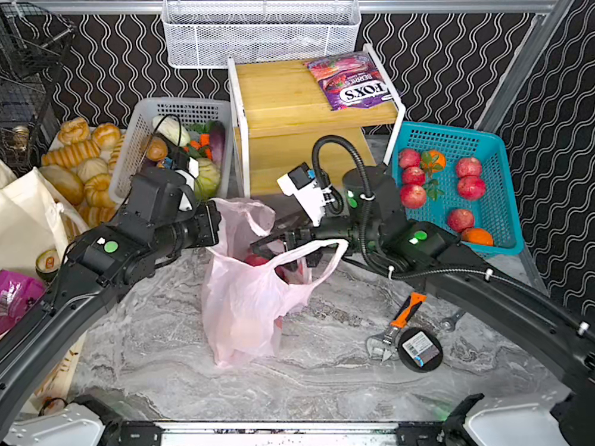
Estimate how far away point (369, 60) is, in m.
0.860
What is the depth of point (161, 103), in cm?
117.0
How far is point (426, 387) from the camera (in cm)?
82.9
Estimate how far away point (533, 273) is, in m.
1.034
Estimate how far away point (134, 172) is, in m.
1.089
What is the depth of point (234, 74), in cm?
84.0
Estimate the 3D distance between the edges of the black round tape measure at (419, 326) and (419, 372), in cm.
8.4
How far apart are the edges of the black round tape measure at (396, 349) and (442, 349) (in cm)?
8.8
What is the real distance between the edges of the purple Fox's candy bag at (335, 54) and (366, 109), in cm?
13.3
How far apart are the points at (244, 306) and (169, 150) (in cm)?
55.1
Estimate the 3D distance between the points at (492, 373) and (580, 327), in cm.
47.7
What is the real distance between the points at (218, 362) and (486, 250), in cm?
59.1
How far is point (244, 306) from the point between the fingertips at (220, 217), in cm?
15.5
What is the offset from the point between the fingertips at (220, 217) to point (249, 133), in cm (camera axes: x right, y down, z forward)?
5.0, -14.6, 1.1
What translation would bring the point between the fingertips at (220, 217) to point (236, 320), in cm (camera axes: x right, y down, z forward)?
2.9, 16.1, -5.1
